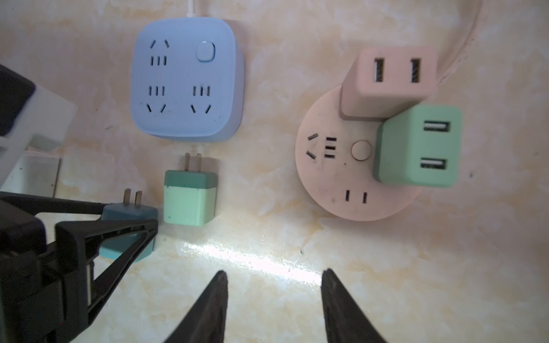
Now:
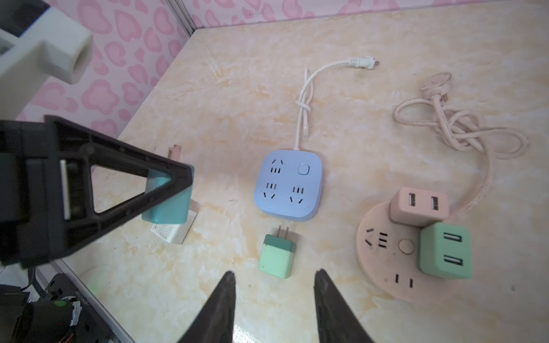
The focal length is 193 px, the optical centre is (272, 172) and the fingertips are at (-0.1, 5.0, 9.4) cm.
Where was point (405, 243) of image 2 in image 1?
[360, 146]
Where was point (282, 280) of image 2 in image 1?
[202, 226]
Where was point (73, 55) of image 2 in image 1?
out of view
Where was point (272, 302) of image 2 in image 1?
[197, 252]
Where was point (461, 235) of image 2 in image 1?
[449, 120]
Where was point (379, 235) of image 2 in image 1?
[325, 141]
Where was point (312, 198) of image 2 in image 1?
[225, 101]
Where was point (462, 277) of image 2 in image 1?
[440, 185]
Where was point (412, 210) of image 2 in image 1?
[378, 91]
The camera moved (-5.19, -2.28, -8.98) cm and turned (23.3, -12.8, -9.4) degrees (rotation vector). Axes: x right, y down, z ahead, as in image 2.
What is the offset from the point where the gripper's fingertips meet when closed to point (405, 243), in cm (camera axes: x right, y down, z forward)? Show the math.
Same point in image 1: (360, 146)
Lens distortion: small
Without the rotation = (360, 146) rotated by (-23.3, 12.8, 9.4) degrees = (422, 250)
Disparity in x = 422 - 405 = 17 px
Pixels from centre = 422 - 272 = 150 px
Depth = (focal length * move right - pixels from centre * move ahead) / disparity = (193 * (-5.19) - 150 * (-8.98)) / 17 = (-1001.67 - (-1347)) / 17 = 345.33 / 17 = 20.3 cm
Right of the camera ~ 14.1 cm
Down from the camera ~ 7.0 cm
From the fingertips = (right, down, depth) - fingertips = (14.1, 7.0, 20.3) - (-0.1, 5.0, 9.4) = (14.2, 2.0, 10.9) cm
If I closed now, would that point be between the fingertips? no
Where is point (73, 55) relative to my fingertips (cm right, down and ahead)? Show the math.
Same point in image 1: out of view, so can't triangulate
Depth by eye ~ 12.1 cm
Right of the camera ~ -12.6 cm
Down from the camera ~ -6.9 cm
From the fingertips = (right, down, depth) - fingertips = (-12.6, -6.9, 12.1) - (-0.1, 5.0, 9.4) = (-12.5, -11.9, 2.7) cm
If I closed now, would that point be between the fingertips? no
